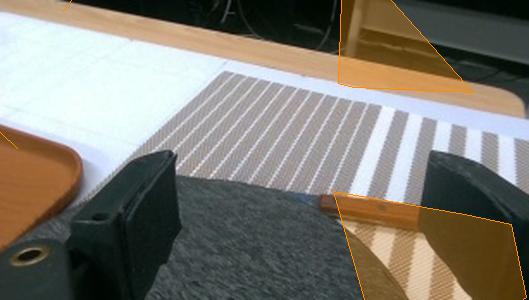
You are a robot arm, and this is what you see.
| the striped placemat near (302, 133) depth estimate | 29 cm. |
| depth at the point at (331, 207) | 22 cm. |
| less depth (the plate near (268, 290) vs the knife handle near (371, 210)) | The plate. |
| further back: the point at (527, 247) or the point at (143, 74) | The point at (143, 74). |
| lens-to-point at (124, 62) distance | 37 cm. |
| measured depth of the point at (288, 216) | 20 cm. |
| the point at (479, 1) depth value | 135 cm. |
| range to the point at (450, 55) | 173 cm. |
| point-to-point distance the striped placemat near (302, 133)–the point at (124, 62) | 20 cm. |
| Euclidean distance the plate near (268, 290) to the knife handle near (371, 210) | 8 cm. |
